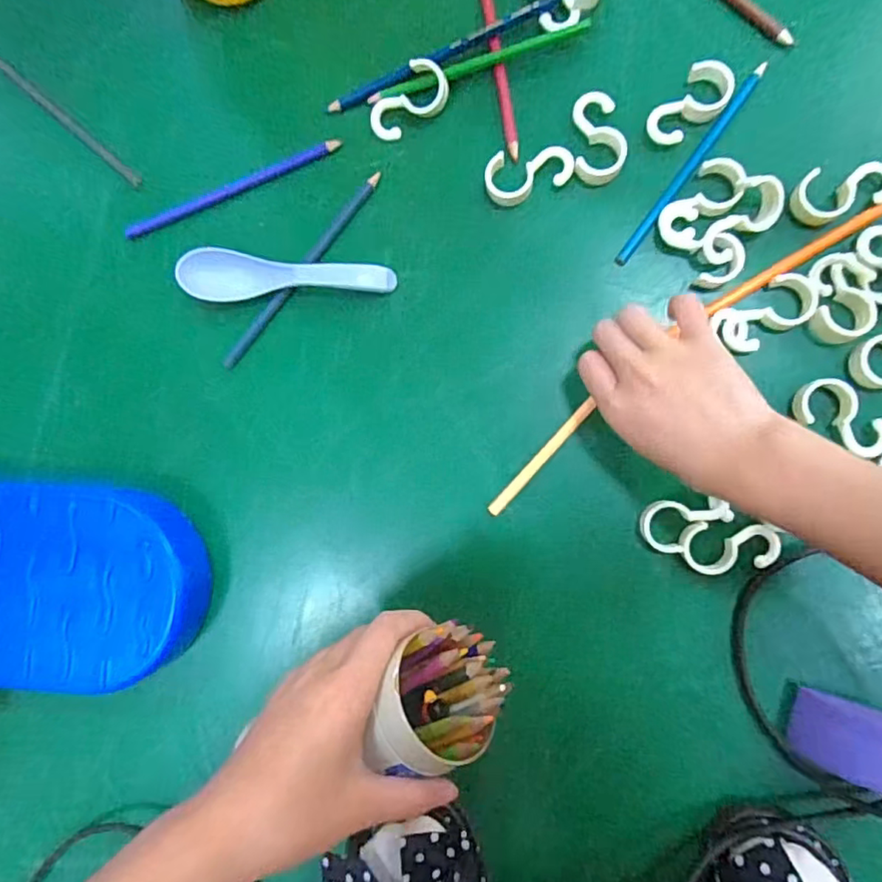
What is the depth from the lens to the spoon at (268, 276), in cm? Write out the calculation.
Edges: (174, 275), (396, 275)
Real size across the line of sight ≈ 15.2 cm
Size in the image = 396 − 174 = 222 px
Focal length ≈ 590 px
Distance from the camera = focal length × real size / size in the image = 590 × 15.2 / 222 = 40.4 cm
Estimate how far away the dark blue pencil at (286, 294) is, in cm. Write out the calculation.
Edges: (380, 173), (225, 367)
Real size across the line of sight ≈ 17.4 cm
Size in the image = √((380 − 225)² + (367 − 173)²) = 248 px
Distance from the camera = focal length × real size / size in the image = 590 × 17.4 / 248 = 41.4 cm
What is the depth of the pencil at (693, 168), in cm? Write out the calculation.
Edges: (766, 62), (618, 265)
Real size across the line of sight ≈ 16.0 cm
Size in the image = √((766 − 618)² + (265 − 62)²) = 251 px
Distance from the camera = focal length × real size / size in the image = 590 × 16.0 / 251 = 37.6 cm
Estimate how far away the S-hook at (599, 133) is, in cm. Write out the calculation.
Edges: (597, 91), (602, 186)
Real size across the line of sight ≈ 6.2 cm
Size in the image = √((602 − 597)² + (186 − 91)²) = 95 px
Distance from the camera = focal length × real size / size in the image = 590 × 6.2 / 95 = 38.5 cm
